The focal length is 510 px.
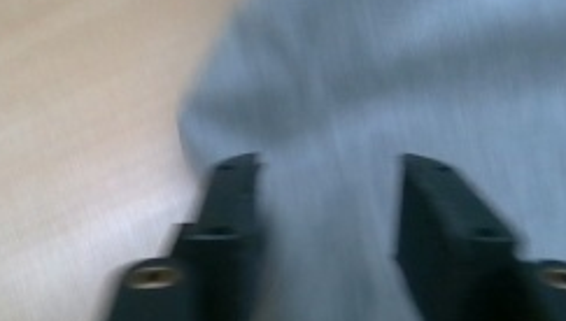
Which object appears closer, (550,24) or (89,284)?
(89,284)

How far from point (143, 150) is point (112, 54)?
38 millimetres

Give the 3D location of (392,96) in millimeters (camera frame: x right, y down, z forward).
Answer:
(32, -19, 150)

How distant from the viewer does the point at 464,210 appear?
7.9 centimetres

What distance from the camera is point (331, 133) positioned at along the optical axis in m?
0.142

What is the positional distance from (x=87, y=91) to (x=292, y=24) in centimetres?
6.7

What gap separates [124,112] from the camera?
0.495 ft

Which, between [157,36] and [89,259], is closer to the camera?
[89,259]

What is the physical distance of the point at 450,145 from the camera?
0.144 metres

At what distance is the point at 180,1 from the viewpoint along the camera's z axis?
0.172 m

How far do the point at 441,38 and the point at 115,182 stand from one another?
0.357 ft

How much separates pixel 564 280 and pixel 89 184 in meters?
0.117

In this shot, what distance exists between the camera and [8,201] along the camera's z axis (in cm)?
13.8

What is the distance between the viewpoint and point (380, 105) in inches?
5.82

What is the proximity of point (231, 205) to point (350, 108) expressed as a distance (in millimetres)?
72

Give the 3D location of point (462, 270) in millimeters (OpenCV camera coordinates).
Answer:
(26, 16, 72)

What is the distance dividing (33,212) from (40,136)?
2.5 cm

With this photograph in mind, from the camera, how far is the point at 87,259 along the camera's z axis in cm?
13.0

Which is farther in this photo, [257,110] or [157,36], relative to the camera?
[157,36]

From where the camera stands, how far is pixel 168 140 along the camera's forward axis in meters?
0.144

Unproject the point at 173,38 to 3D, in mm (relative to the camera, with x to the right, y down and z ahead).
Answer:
(-36, -40, 164)
